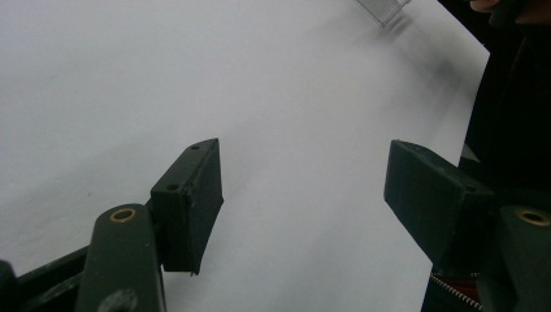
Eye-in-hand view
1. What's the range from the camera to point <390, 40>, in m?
~0.333 metres
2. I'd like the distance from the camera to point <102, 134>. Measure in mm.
~144 millimetres
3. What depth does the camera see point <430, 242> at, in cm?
~8.2 centimetres
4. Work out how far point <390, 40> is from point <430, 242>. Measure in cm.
~31.2 centimetres
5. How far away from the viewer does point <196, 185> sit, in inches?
~3.1 inches
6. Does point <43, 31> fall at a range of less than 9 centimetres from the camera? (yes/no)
No
